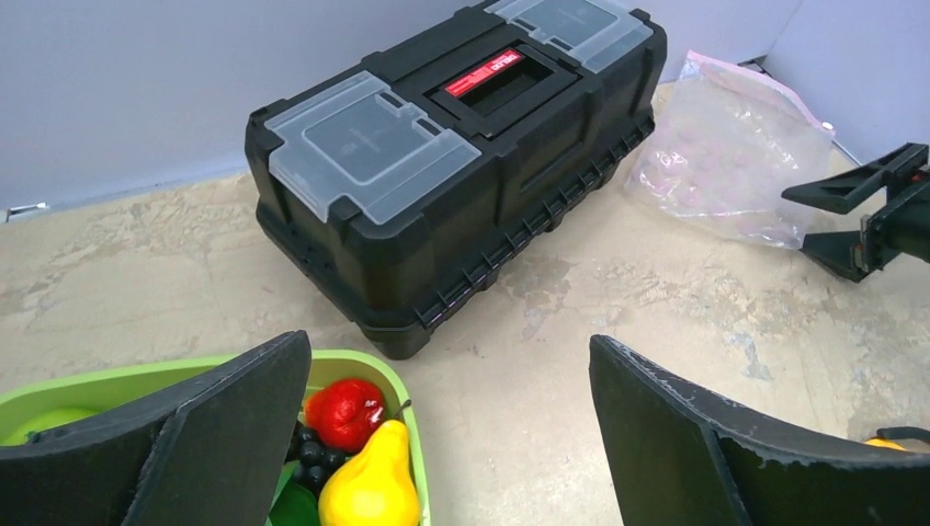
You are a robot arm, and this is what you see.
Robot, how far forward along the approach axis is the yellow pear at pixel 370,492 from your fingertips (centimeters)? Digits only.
1.6
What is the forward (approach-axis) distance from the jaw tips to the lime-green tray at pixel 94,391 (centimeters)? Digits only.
10.0
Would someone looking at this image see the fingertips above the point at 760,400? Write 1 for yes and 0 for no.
1
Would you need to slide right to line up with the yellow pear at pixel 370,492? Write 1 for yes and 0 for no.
0
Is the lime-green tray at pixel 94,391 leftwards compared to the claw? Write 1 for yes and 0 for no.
1
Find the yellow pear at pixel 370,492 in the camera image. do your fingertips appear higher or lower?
higher
